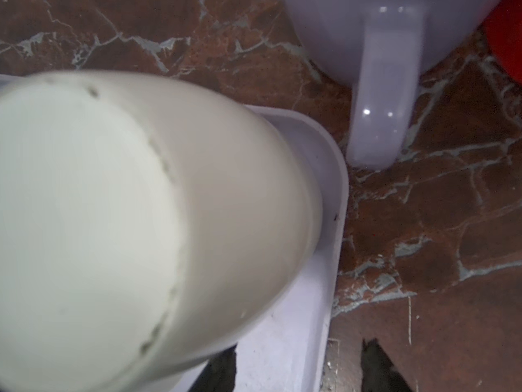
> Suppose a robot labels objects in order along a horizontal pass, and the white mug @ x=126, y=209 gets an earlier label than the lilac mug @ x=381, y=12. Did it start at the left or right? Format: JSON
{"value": "left"}
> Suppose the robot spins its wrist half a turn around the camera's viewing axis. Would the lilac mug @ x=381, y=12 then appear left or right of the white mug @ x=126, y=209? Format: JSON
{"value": "left"}
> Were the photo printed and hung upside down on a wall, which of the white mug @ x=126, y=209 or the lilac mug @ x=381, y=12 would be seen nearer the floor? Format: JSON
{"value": "the lilac mug"}
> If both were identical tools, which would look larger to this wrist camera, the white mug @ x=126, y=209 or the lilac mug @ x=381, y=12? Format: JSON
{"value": "the white mug"}
